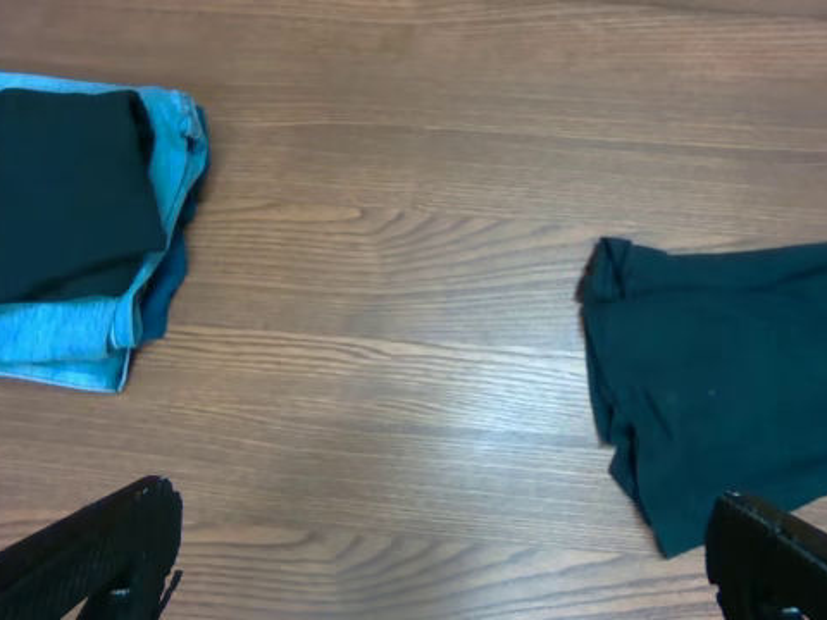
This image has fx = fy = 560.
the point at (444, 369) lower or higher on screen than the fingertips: higher
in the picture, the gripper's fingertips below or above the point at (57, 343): below
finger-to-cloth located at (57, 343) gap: 17.4 inches
